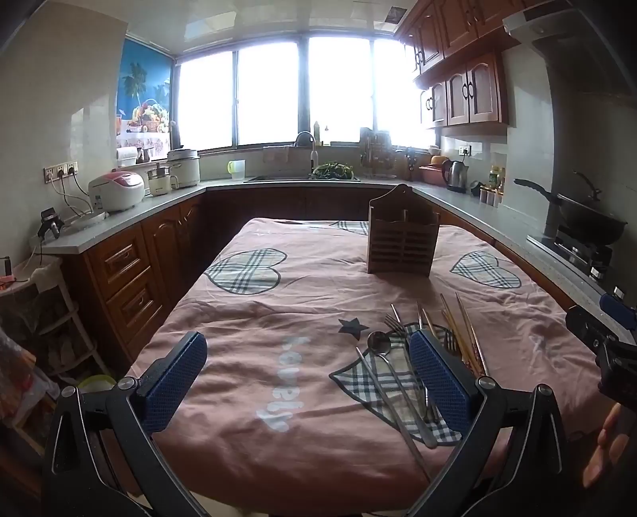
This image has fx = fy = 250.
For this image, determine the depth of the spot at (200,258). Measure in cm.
approx. 161.9 cm
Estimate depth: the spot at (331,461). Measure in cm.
approx. 16.4 cm
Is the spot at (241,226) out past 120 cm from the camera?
yes
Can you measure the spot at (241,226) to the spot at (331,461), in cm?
approx. 167.3 cm
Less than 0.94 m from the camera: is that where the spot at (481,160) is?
no
